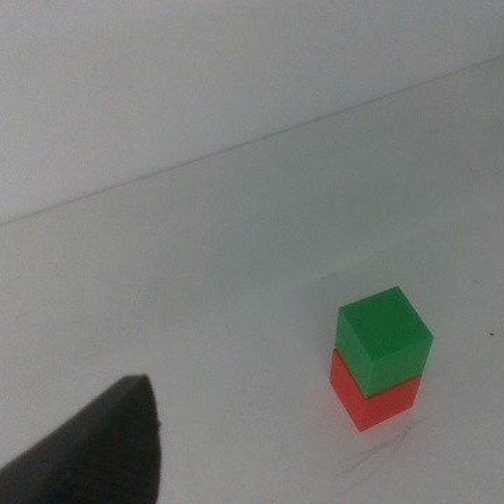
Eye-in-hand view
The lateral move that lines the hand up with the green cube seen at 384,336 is 30 millimeters right.
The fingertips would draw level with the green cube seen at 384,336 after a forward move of 290 millimeters.
